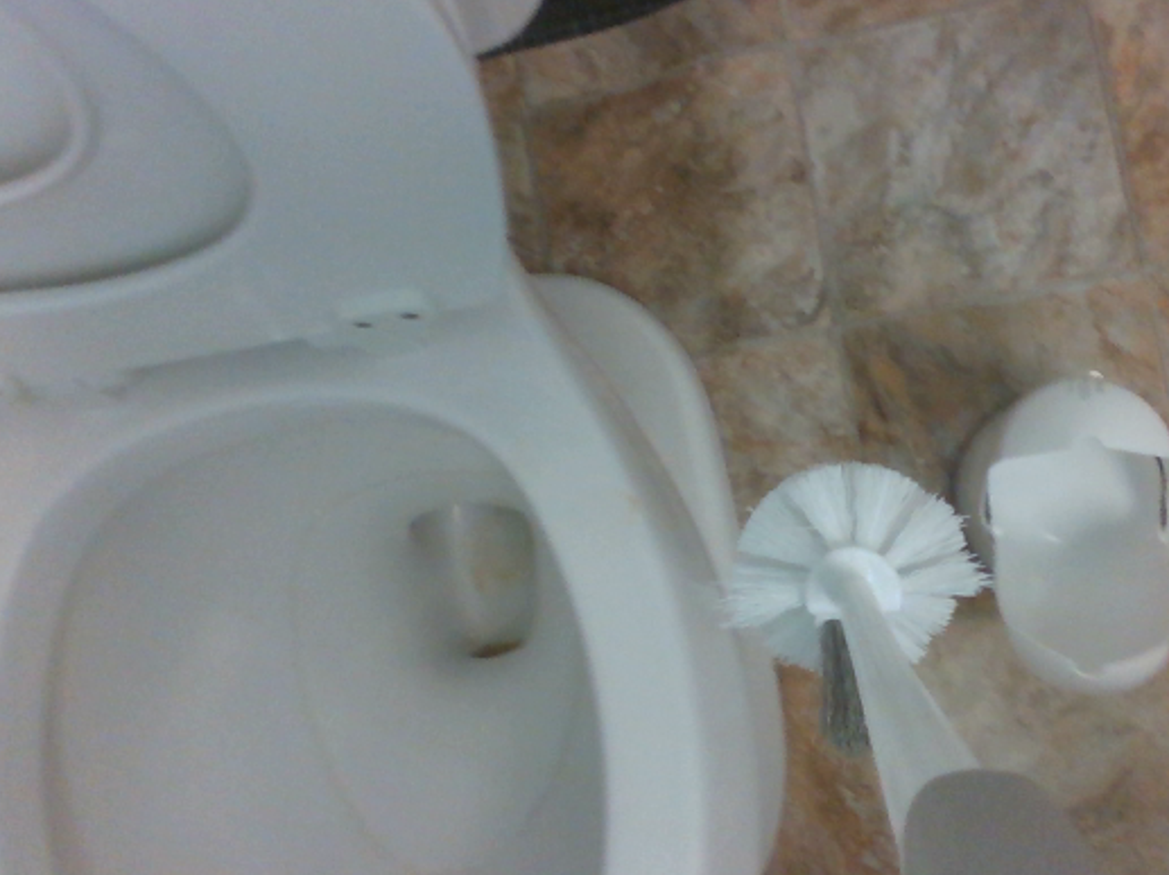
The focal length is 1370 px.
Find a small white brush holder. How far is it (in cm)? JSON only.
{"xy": [1072, 494], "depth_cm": 79.6}
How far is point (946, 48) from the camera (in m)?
0.913
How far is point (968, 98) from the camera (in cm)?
90.6
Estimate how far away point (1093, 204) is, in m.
0.877
